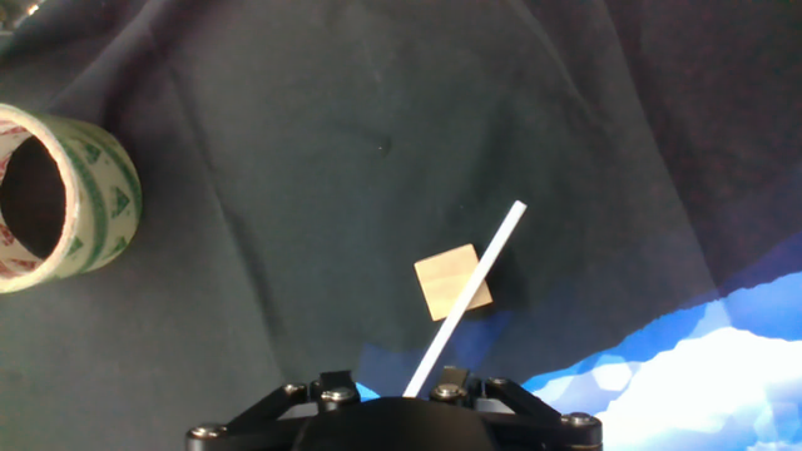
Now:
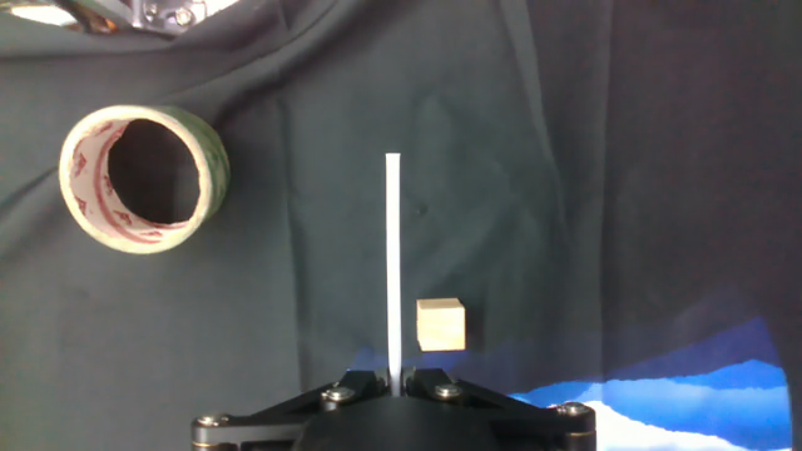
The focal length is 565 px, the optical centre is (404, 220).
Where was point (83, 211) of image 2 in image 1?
out of view
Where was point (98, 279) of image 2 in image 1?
[26, 354]
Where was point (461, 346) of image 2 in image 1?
[488, 300]
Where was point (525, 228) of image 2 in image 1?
[530, 122]
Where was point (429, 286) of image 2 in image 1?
[426, 239]
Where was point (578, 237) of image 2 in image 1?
[608, 109]
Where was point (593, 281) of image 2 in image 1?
[652, 161]
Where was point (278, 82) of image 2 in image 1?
[161, 47]
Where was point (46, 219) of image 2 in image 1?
out of view
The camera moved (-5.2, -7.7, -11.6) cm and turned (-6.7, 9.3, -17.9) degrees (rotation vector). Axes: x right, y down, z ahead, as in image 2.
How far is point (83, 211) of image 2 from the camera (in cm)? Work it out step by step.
In image 1: out of view, so can't triangulate
Depth ≈ 33.3 cm
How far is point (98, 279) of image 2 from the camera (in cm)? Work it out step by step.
In image 1: (26, 354)
Lens distortion: small
With the camera's turn undone = (26, 354) rotated by (6.7, -9.3, 17.9) degrees = (-135, 148)
Disparity in x = -135 - 98 = -233 px
Pixels from centre = -135 - 404 = -539 px
Depth = (focal length · move right - pixels from centre · move ahead) / disparity = (565 · (-5.2) - (-539) · (-11.6)) / (-233) = (-2938 - 6252.4) / (-233) = -9190.4 / (-233) = 39.4 cm
